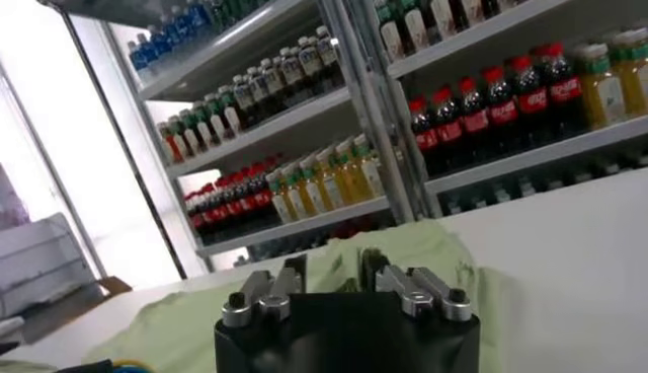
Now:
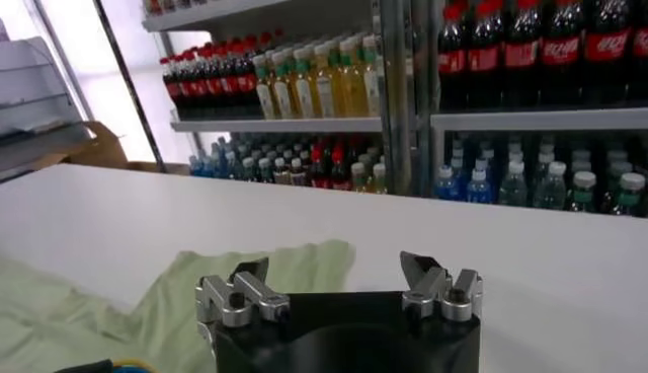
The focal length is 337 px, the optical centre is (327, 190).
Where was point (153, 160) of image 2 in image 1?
hidden
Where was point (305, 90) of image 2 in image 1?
[314, 191]
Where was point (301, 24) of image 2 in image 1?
[296, 145]
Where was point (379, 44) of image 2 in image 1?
[369, 138]
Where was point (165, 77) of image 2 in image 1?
[190, 211]
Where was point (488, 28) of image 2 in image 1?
[446, 110]
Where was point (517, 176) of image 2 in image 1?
hidden
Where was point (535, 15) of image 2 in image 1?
[476, 94]
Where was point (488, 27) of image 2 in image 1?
[446, 109]
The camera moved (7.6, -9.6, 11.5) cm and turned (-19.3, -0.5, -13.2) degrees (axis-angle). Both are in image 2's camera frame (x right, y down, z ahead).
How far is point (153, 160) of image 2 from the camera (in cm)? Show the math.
Match in image 1: hidden, so can't triangulate
Depth ≈ 266.1 cm
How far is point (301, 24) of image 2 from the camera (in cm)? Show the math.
Match in image 1: (296, 145)
Lens distortion: small
Corrected for the turn = (296, 145) rotated by (19.3, 0.5, 13.2) degrees = (322, 14)
Shift in x = 322 - 301 = 21 px
Pixels from centre = 322 - 327 = -5 px
Depth = (focal length * move right - pixels from centre * move ahead) / shift = (337 * 7.6 - (-5) * 11.5) / 21 = (2561.2 - (-57.5)) / 21 = 2618.7 / 21 = 124.7 cm
